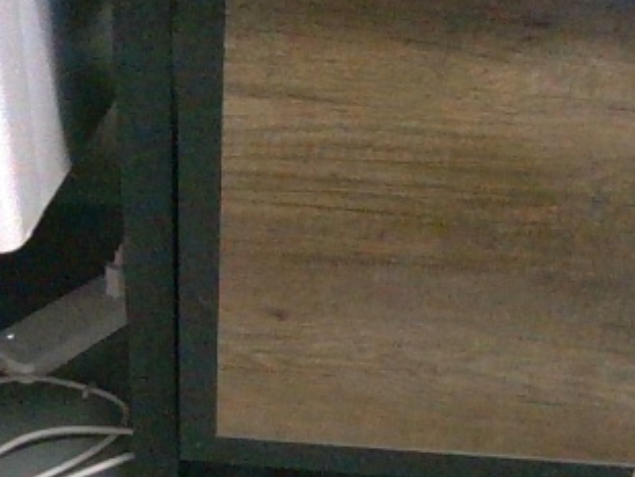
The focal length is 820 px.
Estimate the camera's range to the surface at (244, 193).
22.4 inches
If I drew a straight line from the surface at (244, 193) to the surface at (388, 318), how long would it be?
5.7 inches
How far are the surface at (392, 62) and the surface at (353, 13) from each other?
1.5 inches
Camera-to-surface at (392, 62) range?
20.7 inches
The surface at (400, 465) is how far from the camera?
27.3 inches
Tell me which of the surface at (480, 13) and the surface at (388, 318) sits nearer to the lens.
the surface at (480, 13)
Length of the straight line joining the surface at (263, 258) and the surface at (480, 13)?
8.6 inches
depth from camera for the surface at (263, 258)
23.4 inches
